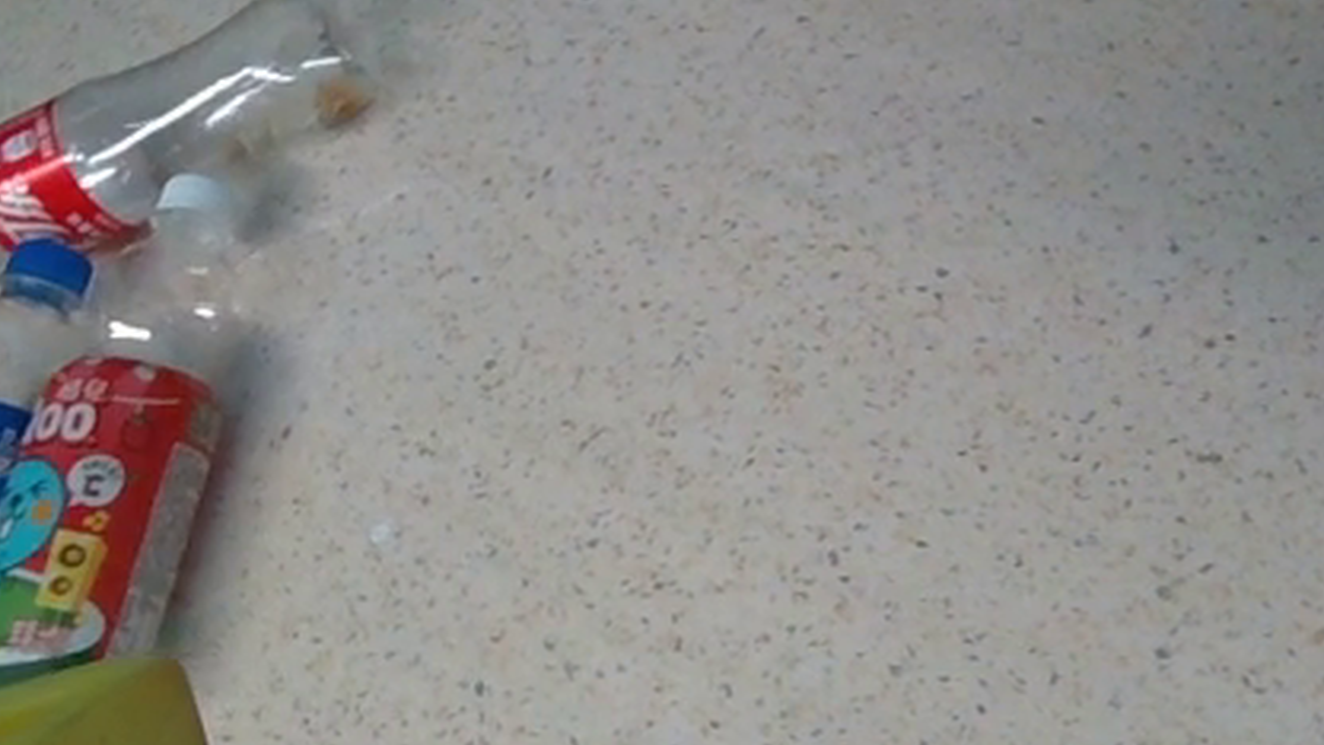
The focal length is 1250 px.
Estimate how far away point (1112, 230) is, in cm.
42.6
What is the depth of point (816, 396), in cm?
42.4
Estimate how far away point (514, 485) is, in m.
0.437
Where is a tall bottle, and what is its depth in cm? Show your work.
Location: (71, 173)
Edges: (57, 99), (126, 242)
Span in pixels = √((126 - 57)² + (242 - 99)²) = 159 px
Real span ≈ 6.6 cm
Distance = focal length · real span / span in pixels = 1250 · 6.6 / 159 = 51.9 cm
